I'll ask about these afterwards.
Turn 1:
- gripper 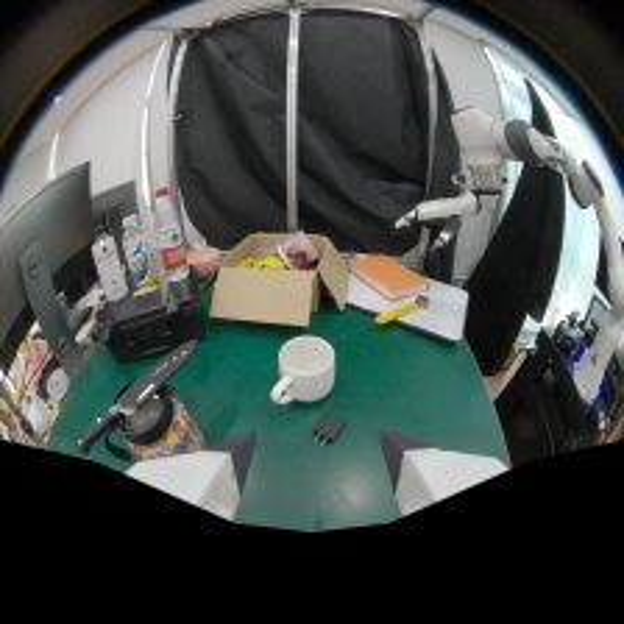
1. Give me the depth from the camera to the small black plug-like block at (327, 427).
Approx. 33.9 centimetres
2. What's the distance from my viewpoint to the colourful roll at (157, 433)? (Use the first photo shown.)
Approx. 21.8 centimetres
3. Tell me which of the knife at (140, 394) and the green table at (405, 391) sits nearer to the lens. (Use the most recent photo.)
The knife
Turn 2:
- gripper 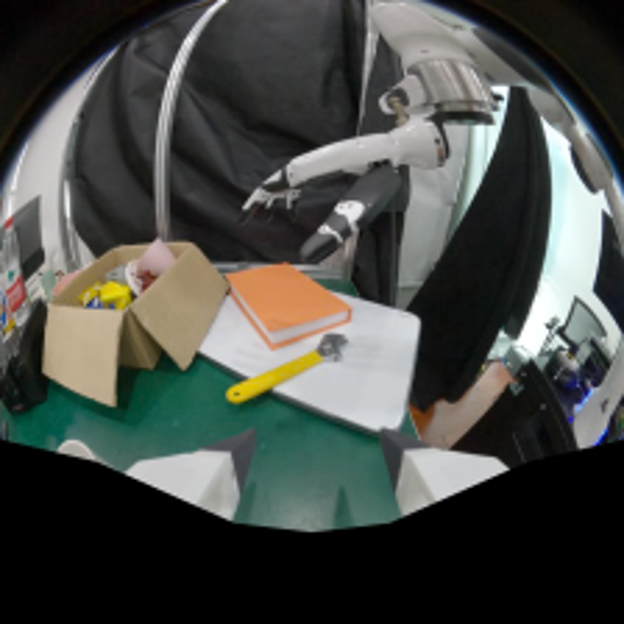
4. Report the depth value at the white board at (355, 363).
Approx. 35.2 centimetres
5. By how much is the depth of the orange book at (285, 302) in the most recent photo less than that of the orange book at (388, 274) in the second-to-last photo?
26.7 centimetres
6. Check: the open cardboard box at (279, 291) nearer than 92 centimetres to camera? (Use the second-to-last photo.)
Yes
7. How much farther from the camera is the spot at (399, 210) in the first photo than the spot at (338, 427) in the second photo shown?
49.8 centimetres
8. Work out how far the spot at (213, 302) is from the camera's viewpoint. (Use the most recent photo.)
Approx. 42.9 centimetres
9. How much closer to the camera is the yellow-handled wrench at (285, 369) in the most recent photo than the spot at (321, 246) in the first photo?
42.9 centimetres
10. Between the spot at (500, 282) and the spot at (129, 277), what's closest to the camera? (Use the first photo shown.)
The spot at (129, 277)
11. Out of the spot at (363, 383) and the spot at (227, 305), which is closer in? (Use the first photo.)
The spot at (363, 383)
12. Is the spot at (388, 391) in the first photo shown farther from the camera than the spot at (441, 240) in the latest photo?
No
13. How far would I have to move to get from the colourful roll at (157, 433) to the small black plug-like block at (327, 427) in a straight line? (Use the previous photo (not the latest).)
Approx. 24.1 centimetres
